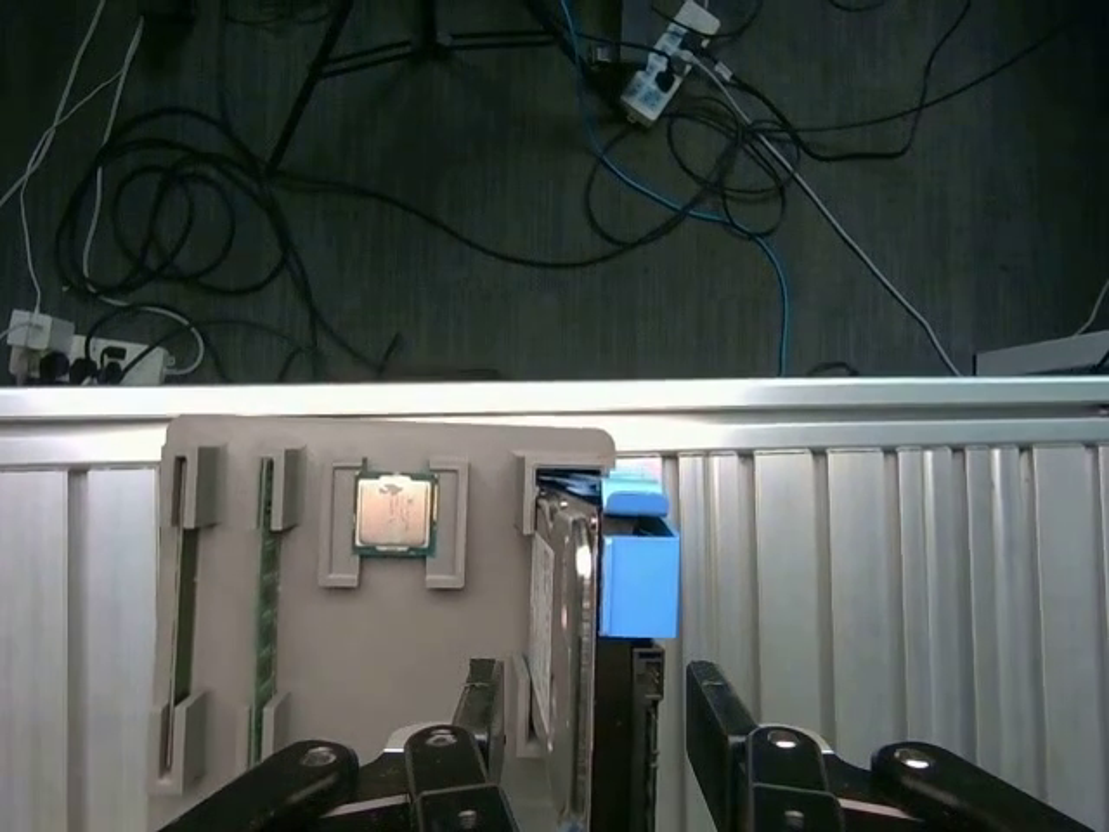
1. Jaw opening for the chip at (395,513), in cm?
3.5 cm
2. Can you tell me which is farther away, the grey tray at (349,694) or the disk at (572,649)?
the grey tray
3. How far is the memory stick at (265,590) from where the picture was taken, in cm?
29.4 cm
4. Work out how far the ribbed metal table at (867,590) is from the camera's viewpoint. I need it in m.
0.352 m
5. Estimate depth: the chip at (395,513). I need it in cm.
30.7 cm
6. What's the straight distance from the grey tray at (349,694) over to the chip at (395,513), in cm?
8.7 cm
